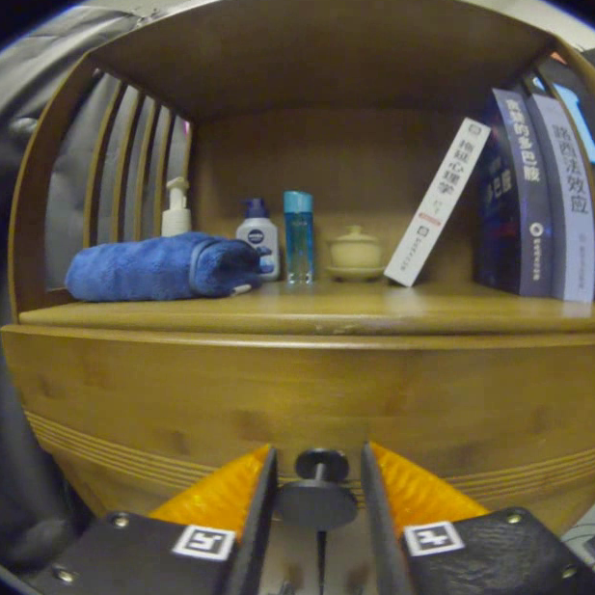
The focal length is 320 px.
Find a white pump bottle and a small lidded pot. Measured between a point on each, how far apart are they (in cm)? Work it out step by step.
White pump bottle: pixel (175, 211), depth ~ 39.7 cm
Small lidded pot: pixel (356, 252), depth ~ 38.5 cm
Difference in the image plane ~ 27.1 cm
Depth difference = 39.7 - 38.5 = 1.2 cm
Total distance = sqrt(difference in the image plane**2 + depth difference**2) = sqrt(27.1**2 + 1.2**2) = 27.1 cm
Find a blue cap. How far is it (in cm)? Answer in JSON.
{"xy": [256, 209], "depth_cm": 41.7}
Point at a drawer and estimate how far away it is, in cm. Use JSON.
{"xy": [334, 394], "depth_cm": 15.2}
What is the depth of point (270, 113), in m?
0.439
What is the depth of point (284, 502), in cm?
10.9
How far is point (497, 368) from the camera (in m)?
0.143
